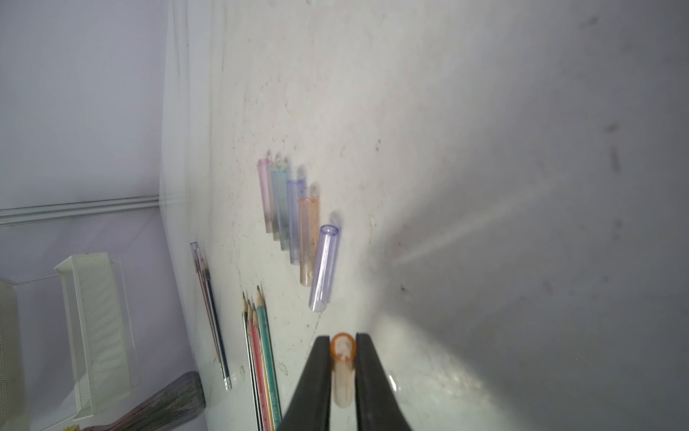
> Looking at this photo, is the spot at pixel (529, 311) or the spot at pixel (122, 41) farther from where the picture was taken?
spot at pixel (122, 41)
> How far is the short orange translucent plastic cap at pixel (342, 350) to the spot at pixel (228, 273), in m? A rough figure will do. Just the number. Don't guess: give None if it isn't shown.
0.24
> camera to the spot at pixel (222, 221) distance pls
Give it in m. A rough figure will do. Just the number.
0.27
